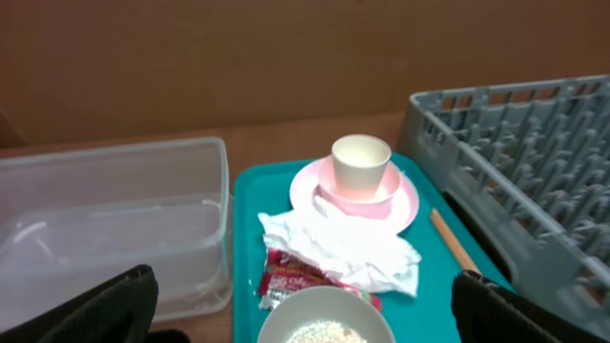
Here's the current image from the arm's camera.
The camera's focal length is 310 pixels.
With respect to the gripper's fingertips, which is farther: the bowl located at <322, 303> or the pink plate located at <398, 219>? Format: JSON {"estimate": "pink plate"}
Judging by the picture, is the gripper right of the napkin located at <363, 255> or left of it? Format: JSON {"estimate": "left"}
